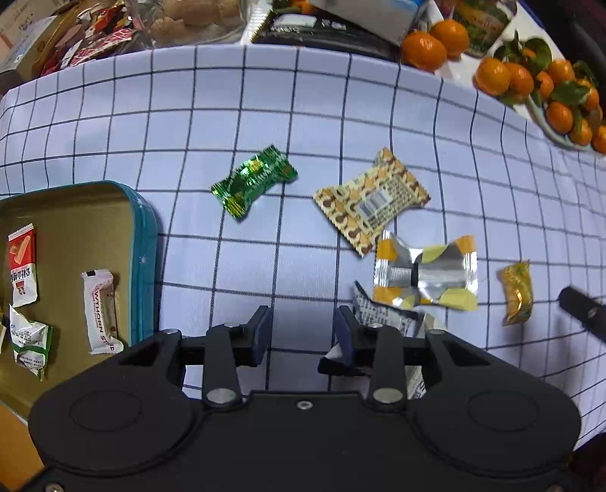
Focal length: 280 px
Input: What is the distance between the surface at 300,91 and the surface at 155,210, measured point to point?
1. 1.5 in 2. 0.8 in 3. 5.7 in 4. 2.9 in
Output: 3.
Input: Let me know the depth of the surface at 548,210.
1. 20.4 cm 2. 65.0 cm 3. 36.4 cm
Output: 1.
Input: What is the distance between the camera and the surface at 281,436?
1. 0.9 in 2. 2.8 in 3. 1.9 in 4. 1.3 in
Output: 3.
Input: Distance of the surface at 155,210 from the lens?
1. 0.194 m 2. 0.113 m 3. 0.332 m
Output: 1.
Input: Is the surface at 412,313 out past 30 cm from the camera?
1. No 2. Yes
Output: 1.
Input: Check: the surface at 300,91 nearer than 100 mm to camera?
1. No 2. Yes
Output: 1.
